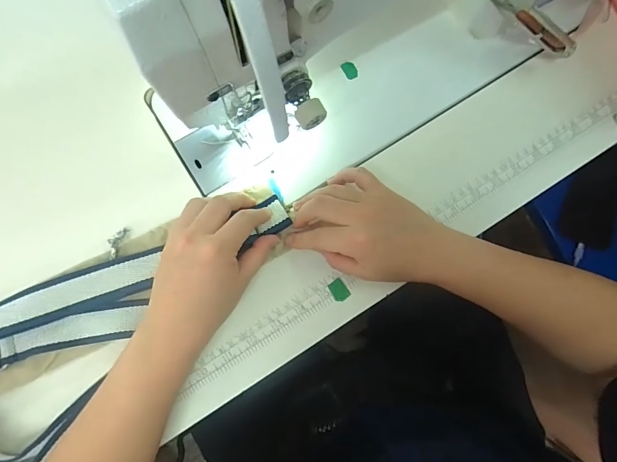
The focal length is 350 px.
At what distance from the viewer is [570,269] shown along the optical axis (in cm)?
29.9

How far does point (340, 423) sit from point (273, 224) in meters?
0.219

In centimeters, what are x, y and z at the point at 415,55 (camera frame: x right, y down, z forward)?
(11.4, -18.9, 36.8)

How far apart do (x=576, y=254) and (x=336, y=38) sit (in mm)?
459

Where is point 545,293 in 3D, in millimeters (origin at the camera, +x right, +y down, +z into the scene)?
(210, 55, 307)

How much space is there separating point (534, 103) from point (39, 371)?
21.41 inches

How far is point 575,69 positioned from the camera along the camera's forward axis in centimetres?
36.9

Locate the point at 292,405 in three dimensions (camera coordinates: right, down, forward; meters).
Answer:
(-0.019, 0.203, 0.408)

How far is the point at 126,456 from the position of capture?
0.255 meters

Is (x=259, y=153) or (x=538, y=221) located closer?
(x=259, y=153)

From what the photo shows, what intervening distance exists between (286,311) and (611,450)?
28.7 centimetres

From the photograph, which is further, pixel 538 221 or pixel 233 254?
pixel 538 221

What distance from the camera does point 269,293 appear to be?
0.324m

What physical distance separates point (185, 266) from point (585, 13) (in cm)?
49.8

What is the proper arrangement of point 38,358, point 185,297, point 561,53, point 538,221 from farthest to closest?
point 538,221, point 561,53, point 38,358, point 185,297

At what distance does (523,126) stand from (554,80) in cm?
6.8

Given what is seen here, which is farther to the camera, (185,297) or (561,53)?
(561,53)

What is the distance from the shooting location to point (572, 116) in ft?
1.180

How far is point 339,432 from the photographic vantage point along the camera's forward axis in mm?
353

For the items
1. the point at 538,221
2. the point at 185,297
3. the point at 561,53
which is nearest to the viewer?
the point at 185,297

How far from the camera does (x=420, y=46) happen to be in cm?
36.9

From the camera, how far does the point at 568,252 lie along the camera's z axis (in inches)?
20.06

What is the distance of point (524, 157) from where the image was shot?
13.88 inches
